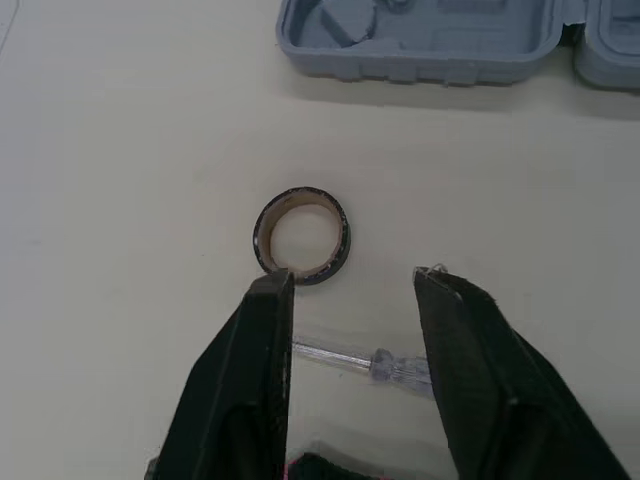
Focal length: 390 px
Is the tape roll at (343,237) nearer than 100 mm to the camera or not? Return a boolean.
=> False
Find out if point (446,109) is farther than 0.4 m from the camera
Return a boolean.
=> False
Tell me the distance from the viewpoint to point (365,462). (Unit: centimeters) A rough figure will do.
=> The depth is 15 cm.
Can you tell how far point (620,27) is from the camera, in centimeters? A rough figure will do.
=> Looks like 15 cm.
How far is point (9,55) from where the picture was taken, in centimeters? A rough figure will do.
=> The depth is 25 cm.
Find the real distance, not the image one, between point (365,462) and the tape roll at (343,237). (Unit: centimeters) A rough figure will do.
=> It comes to 9 cm.
